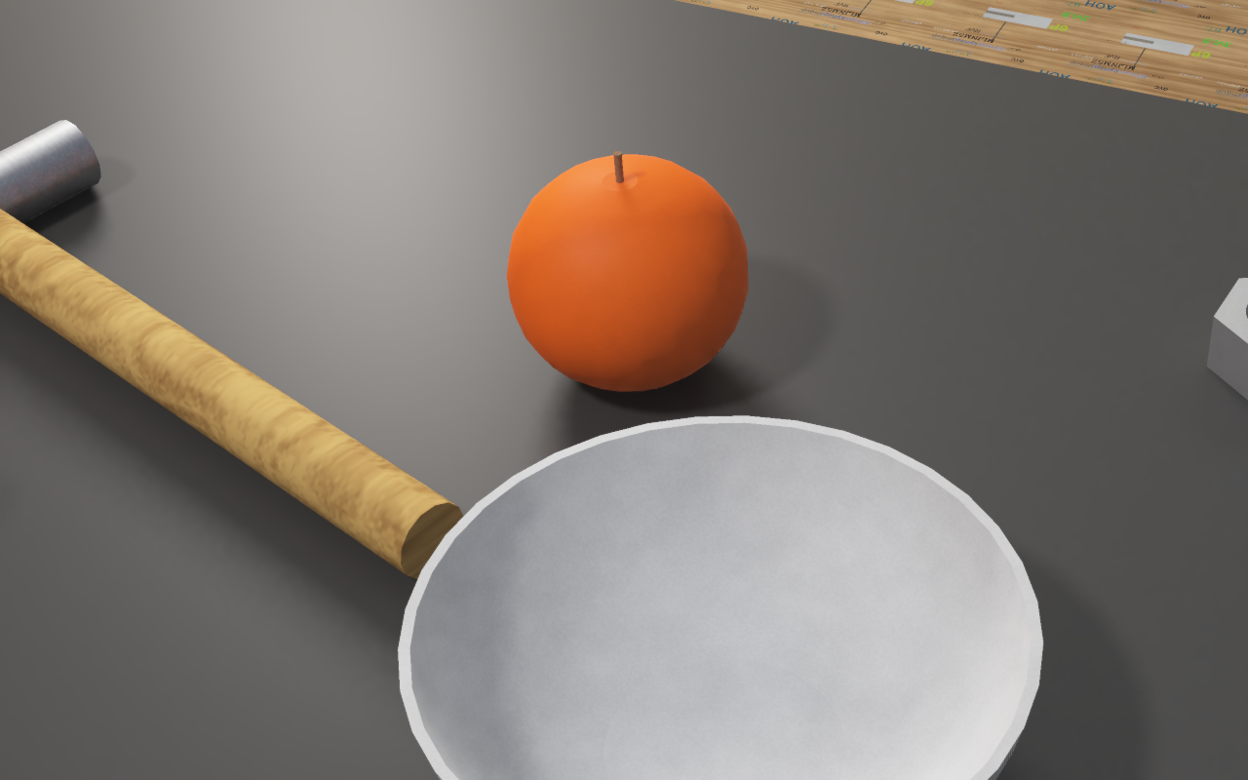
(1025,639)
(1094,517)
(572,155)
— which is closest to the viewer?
(1025,639)

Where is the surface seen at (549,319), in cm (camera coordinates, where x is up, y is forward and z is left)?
(2.2, 62.9, 2.3)

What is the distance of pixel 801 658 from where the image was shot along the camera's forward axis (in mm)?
565

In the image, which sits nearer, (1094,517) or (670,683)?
(670,683)

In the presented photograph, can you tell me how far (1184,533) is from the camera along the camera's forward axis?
1.961 feet

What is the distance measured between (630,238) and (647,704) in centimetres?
14.4

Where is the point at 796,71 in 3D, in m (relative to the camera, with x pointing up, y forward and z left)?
(0.125, 0.807, -0.068)

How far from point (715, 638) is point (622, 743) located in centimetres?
4.4

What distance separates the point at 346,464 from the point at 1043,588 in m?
0.206

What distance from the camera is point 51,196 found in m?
0.758

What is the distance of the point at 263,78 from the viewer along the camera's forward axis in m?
0.832

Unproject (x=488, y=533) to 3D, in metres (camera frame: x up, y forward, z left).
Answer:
(-0.039, 0.556, 0.037)

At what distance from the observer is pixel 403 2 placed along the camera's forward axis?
0.872 metres

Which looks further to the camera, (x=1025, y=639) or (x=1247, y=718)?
(x=1247, y=718)

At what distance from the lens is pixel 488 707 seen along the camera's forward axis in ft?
1.773

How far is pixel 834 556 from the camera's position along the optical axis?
572 millimetres

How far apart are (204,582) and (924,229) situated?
0.916ft

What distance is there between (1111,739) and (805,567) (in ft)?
0.310

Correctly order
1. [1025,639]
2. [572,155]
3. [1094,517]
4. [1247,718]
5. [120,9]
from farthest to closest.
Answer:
1. [120,9]
2. [572,155]
3. [1094,517]
4. [1247,718]
5. [1025,639]

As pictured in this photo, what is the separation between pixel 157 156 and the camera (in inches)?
31.22

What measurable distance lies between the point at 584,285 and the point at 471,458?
69mm

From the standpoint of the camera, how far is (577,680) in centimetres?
56.2
